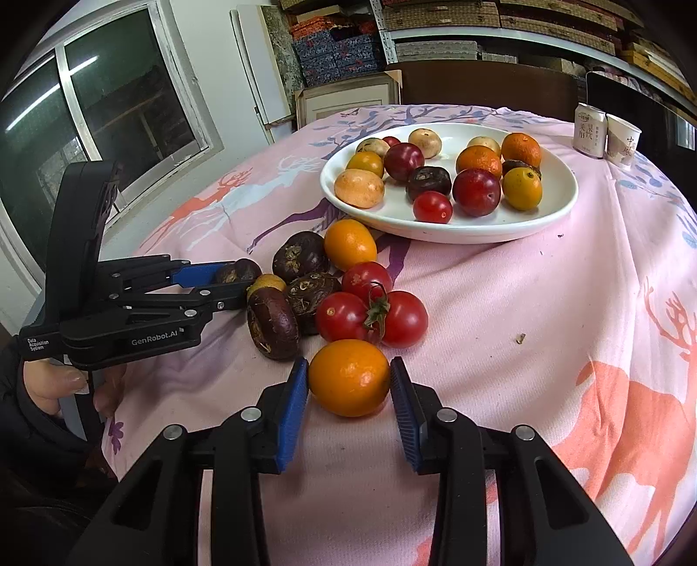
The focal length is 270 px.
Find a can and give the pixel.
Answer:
[589, 129]

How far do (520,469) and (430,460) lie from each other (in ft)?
0.09

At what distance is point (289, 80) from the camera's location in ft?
3.93

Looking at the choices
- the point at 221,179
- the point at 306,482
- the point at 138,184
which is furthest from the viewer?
the point at 138,184

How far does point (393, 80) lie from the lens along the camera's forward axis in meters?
0.94

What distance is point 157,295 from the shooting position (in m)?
0.13

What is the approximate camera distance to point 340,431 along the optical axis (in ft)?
0.37

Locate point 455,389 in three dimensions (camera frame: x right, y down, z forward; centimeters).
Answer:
(5.0, 4.4, 11.6)

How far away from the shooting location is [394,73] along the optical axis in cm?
91.6

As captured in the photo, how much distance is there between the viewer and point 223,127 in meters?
1.07

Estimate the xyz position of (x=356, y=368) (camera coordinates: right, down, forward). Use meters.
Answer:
(0.002, 0.030, 0.107)

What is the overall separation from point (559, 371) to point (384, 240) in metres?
0.15

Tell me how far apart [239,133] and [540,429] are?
156.7cm

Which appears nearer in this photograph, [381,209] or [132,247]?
[381,209]

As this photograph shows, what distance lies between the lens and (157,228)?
1.180 feet

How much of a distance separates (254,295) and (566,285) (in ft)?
0.65

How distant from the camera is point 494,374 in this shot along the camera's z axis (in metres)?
0.12

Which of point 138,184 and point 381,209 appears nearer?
point 381,209
